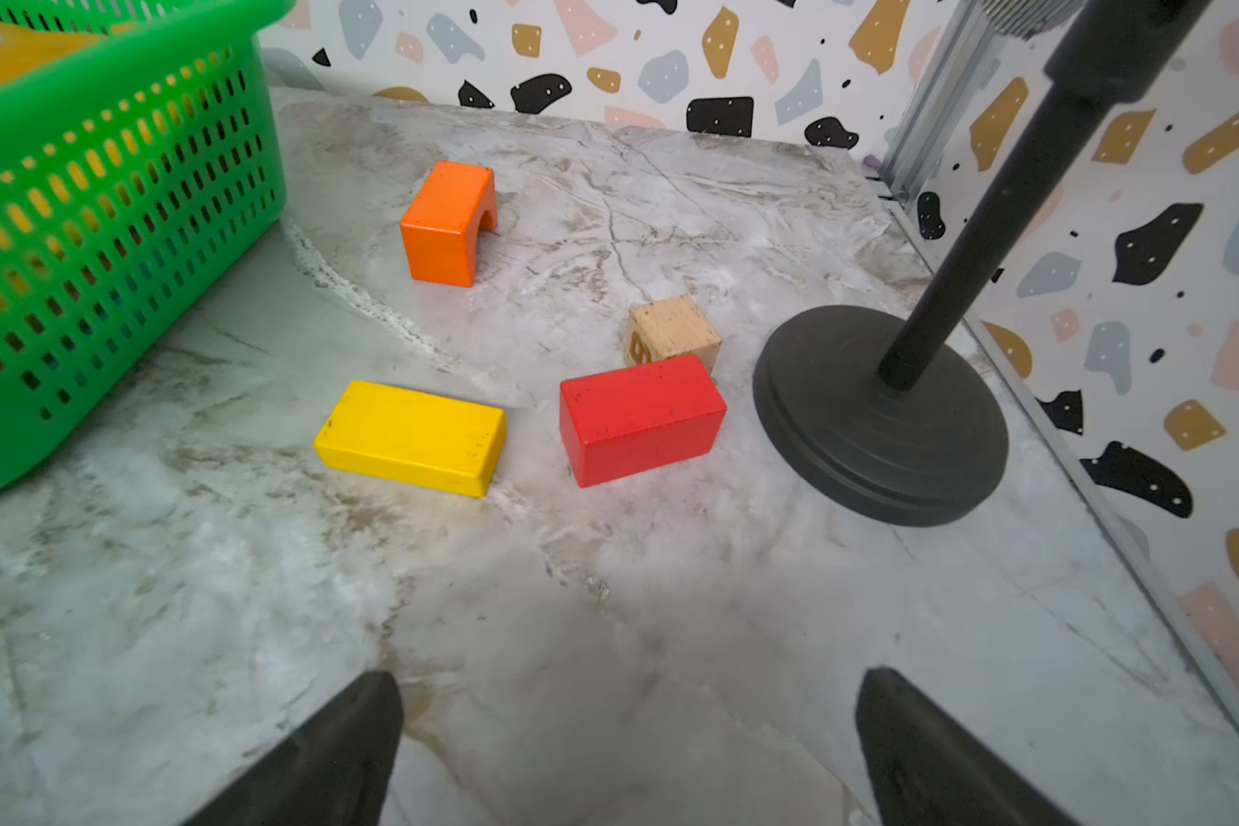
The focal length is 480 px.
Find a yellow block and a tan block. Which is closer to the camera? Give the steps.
Yellow block: at (394, 434), depth ≈ 17.3 cm
Tan block: at (668, 326), depth ≈ 20.3 cm
Compare the depths: 17.3 < 20.3
Closer: yellow block
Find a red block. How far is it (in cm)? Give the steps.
Position in the image: (639, 416)
Opposite edges: (629, 368), (656, 467)
Size in pixels = √((656 − 629)² + (467 − 368)²) = 103 px
Real size ≈ 3.7 cm
Depth = focal length × real size / size in pixels = 480 × 3.7 / 103 = 17.2 cm
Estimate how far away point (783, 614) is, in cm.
16.8
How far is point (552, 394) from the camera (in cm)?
21.2
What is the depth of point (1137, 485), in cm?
26.3
